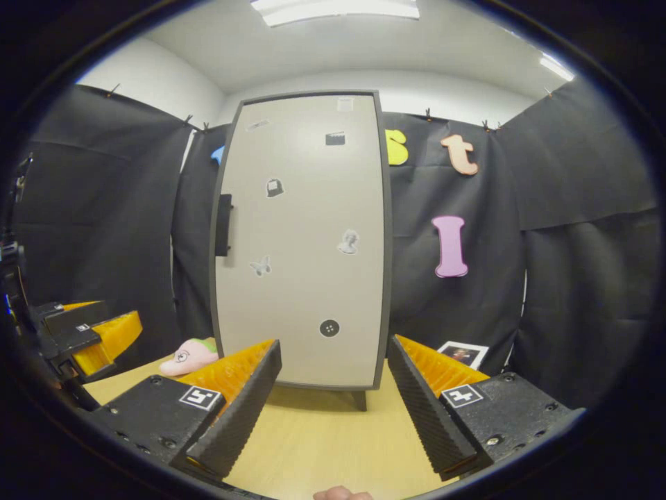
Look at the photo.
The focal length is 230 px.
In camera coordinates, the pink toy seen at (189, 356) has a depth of 56.1 cm.
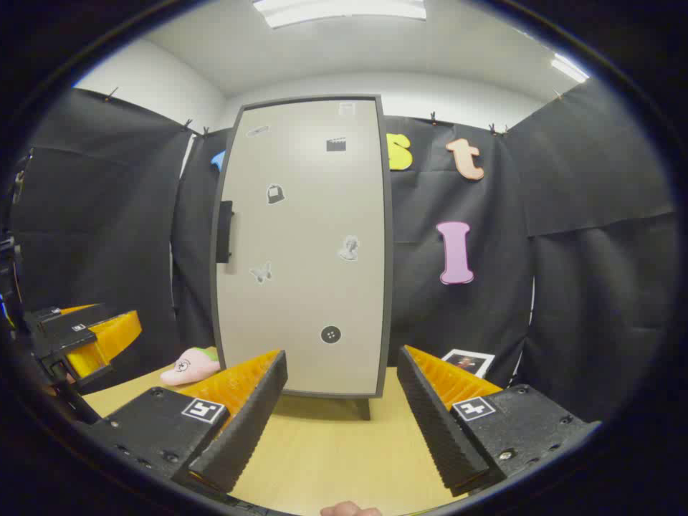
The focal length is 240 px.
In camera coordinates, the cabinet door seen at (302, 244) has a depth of 45.5 cm.
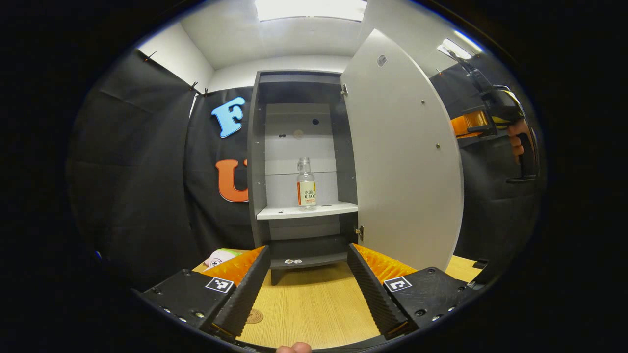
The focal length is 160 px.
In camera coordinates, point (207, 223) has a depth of 80.6 cm.
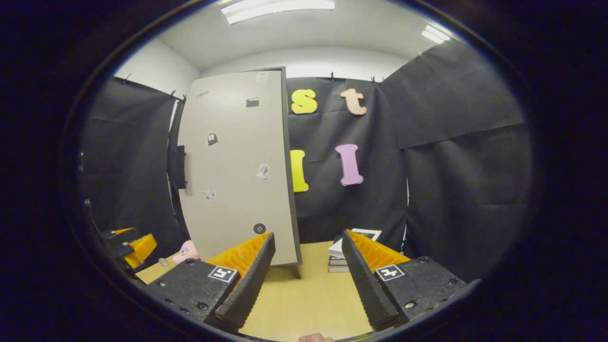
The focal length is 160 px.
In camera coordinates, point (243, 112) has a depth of 42.6 cm.
